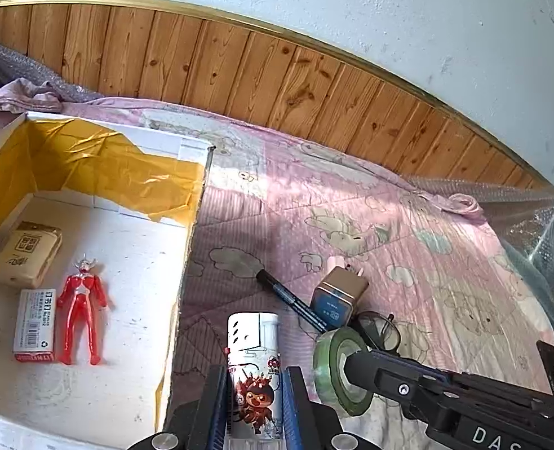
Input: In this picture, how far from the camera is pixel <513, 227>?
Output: Maybe 88.3 cm.
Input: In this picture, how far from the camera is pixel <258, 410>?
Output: Maybe 10.1 cm.
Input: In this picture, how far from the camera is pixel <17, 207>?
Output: Maybe 33.0 cm.
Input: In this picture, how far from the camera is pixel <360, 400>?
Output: Maybe 16.1 cm.
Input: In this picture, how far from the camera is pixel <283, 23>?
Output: Maybe 58.7 cm.
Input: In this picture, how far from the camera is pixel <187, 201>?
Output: Maybe 39.2 cm.
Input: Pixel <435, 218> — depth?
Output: 74.5 cm from the camera.
